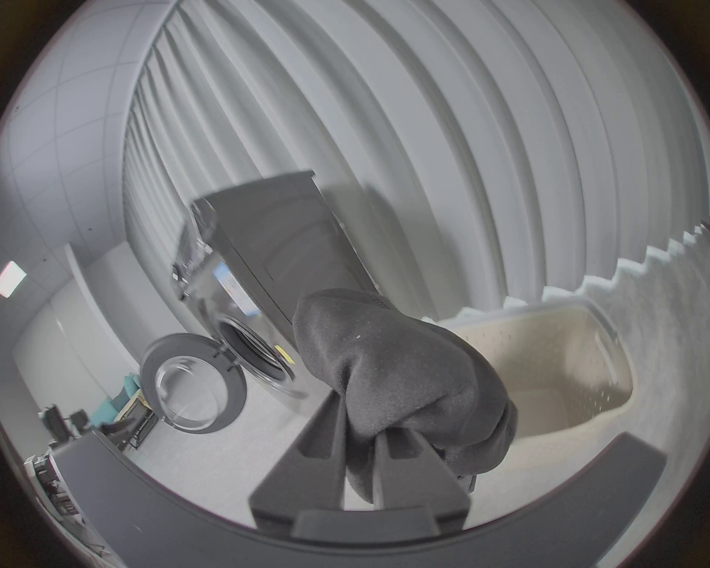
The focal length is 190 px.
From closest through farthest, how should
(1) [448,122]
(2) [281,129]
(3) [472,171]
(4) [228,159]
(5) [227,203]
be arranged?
(5) [227,203], (1) [448,122], (3) [472,171], (2) [281,129], (4) [228,159]

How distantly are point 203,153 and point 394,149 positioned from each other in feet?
3.47

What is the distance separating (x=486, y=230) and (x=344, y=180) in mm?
561

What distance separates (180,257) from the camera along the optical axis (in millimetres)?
382

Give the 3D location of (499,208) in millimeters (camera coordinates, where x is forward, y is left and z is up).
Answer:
(544, -498, 259)

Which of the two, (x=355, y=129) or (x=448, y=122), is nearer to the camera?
(x=448, y=122)

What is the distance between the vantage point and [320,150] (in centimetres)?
63.8

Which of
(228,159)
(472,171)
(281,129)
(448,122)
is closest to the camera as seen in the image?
(448,122)

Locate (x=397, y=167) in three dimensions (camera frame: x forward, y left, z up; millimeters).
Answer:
(606, -147, 408)

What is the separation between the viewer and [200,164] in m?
0.80

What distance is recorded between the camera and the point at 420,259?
2.358ft

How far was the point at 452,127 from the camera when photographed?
1.506ft

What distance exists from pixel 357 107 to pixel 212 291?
0.72 metres

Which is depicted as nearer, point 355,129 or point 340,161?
point 355,129

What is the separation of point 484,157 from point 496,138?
7.6cm

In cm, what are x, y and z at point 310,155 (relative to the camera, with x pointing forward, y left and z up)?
(63.2, 17.2, 48.2)

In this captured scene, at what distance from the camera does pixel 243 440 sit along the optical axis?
79.4cm

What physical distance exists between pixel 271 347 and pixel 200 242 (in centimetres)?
28.0

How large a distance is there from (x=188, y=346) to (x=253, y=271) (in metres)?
0.55

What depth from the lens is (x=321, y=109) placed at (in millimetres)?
559

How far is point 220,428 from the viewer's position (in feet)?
1.88

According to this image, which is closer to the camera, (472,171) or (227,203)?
(227,203)

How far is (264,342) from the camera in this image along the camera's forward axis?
432 mm
